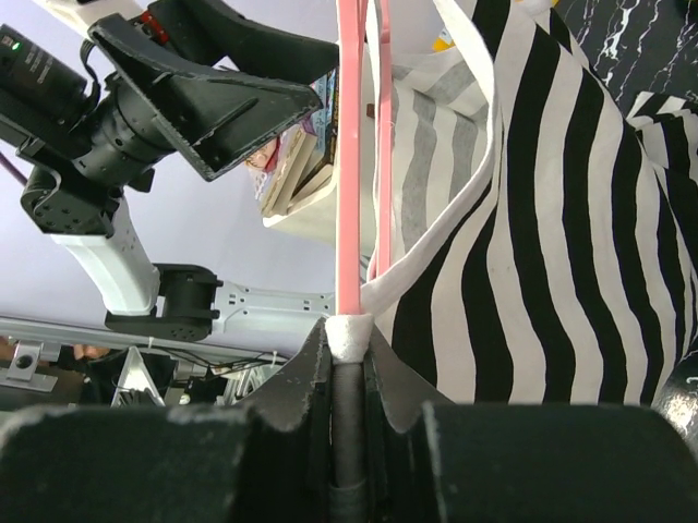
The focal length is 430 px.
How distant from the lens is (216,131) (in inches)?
10.23

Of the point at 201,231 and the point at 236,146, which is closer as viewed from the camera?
the point at 236,146

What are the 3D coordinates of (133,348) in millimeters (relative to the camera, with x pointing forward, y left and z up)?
(842, 436, -163)

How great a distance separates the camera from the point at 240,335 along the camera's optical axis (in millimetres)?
939

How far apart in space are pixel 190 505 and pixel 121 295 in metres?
0.53

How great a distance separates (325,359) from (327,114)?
21.53 inches

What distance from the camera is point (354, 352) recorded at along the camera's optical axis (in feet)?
0.36

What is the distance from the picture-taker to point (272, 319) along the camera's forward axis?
0.60 meters

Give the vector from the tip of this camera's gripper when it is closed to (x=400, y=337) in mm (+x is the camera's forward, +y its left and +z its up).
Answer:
(33, -22, -11)

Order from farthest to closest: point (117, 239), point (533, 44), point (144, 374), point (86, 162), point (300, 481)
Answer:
1. point (144, 374)
2. point (117, 239)
3. point (86, 162)
4. point (533, 44)
5. point (300, 481)

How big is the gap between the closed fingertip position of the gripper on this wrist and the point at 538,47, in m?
0.20

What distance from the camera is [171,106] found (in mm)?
248

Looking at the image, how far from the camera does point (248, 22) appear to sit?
0.31m

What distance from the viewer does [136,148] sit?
30.8 cm

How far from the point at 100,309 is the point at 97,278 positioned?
0.41 metres

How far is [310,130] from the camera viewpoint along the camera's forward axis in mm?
559

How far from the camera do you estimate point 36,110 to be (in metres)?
0.28

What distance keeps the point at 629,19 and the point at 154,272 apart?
26.20 inches

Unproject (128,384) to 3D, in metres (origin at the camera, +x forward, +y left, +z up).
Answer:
(0.870, 0.462, -0.242)

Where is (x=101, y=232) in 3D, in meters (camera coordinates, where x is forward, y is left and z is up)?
(0.388, 0.230, 0.031)

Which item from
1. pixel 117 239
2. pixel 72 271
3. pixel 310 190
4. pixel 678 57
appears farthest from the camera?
pixel 72 271

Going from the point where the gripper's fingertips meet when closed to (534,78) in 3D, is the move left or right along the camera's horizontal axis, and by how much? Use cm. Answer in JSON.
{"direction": "right", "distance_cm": 10.4}

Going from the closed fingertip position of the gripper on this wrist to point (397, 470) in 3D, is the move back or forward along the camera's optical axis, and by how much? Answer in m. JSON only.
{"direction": "back", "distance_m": 0.096}

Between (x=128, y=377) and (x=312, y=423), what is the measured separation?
0.94 metres

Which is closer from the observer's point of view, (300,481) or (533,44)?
(300,481)

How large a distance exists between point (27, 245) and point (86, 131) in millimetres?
562
